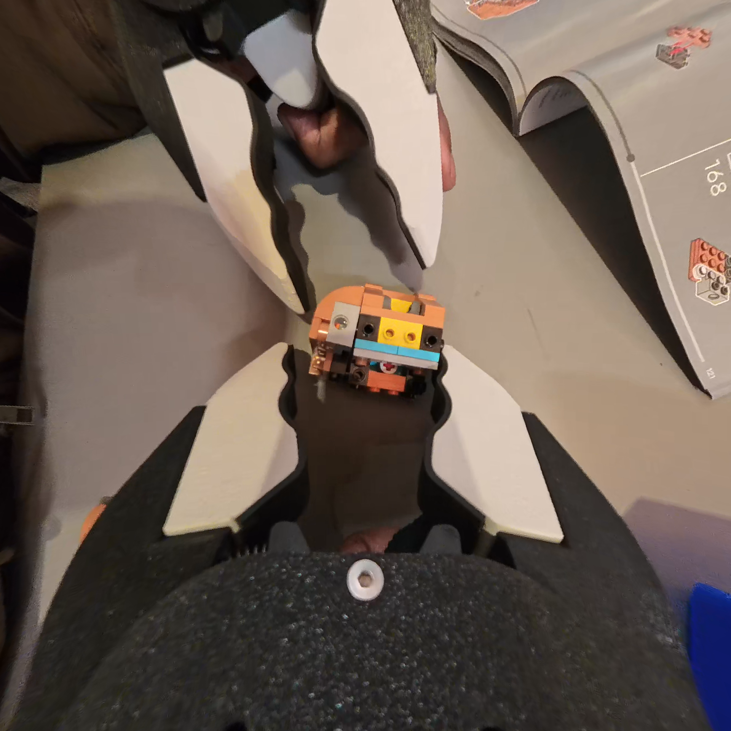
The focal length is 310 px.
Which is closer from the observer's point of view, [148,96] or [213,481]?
[213,481]

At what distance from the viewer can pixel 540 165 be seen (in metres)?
0.169

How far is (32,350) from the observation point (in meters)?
0.187

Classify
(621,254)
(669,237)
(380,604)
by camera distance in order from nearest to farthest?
1. (380,604)
2. (669,237)
3. (621,254)

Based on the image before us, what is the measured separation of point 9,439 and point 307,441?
175 mm

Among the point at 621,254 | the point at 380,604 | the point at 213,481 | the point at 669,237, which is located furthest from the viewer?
the point at 621,254

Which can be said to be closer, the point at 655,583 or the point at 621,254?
the point at 655,583

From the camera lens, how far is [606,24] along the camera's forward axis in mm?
163

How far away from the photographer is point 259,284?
0.579 ft

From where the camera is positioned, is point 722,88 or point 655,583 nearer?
point 655,583

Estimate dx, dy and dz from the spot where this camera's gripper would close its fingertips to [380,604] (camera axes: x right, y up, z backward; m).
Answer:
(0.003, -0.045, 0.097)

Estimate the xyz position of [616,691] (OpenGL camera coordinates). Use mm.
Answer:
(33, -42, -40)

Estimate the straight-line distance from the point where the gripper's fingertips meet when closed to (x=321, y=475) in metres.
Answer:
0.064

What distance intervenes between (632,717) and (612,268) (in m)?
0.168

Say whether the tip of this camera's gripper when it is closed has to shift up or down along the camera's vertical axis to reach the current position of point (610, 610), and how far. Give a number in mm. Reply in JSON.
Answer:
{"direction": "down", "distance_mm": 49}

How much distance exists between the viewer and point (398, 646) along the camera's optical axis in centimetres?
4.3

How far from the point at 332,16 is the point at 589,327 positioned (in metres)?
0.155

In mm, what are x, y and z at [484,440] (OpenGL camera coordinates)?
(32, -20, -81)

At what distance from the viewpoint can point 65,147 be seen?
8.86 inches

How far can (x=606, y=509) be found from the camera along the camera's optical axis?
65mm

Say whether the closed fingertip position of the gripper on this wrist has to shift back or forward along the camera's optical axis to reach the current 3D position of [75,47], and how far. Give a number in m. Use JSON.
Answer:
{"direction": "forward", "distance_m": 0.028}

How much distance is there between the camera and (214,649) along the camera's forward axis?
1.67 inches

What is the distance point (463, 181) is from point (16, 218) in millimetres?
299

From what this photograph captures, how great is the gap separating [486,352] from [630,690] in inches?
4.80

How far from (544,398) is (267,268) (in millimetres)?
134

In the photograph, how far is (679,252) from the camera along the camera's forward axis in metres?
0.128

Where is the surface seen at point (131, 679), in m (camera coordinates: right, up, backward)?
(-0.030, -0.041, -0.040)
